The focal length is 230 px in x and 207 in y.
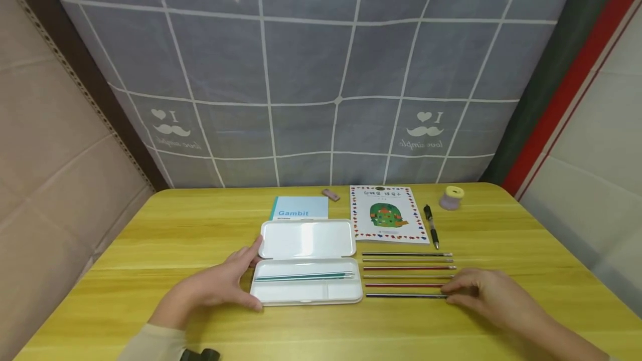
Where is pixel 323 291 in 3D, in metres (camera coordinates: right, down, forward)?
(0.002, 0.227, 0.425)

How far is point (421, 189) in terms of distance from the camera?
653 mm

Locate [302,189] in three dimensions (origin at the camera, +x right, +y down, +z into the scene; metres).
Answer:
(-0.057, 0.033, 0.684)

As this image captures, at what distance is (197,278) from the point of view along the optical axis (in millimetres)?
357

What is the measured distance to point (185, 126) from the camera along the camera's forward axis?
541 mm

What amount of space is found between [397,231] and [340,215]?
0.14 metres

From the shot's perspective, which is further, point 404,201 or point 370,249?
point 404,201

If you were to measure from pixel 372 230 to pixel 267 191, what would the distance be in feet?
1.11

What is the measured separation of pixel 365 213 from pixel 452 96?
14.36 inches

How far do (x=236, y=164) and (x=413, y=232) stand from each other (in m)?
0.48

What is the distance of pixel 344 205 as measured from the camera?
60.8cm

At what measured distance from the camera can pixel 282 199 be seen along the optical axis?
2.065 ft

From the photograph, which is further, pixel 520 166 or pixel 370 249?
pixel 520 166

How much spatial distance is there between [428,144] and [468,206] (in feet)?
0.67

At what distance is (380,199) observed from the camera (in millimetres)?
618

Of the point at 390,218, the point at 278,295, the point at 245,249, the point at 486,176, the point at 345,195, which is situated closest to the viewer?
the point at 278,295

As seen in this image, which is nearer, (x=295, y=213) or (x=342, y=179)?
(x=295, y=213)

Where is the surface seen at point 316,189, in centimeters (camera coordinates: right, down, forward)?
(-1.7, 3.1, 68.2)

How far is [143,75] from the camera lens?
0.47 metres

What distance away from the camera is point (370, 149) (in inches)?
25.30

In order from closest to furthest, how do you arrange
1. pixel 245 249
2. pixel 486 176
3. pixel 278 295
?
pixel 278 295 → pixel 245 249 → pixel 486 176

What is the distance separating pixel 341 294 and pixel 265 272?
151 millimetres

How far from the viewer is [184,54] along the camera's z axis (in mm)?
429
